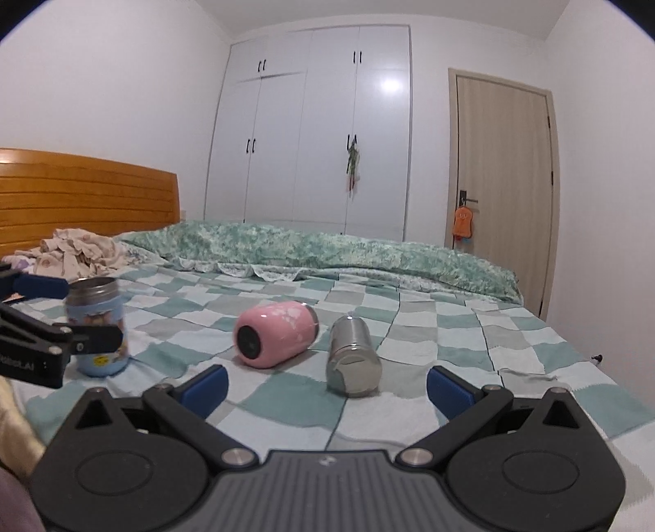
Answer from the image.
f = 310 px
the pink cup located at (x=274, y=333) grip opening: 3.1 inches.
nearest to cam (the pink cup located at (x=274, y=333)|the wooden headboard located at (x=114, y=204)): The pink cup.
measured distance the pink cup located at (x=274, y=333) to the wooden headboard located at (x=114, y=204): 69.1 inches.
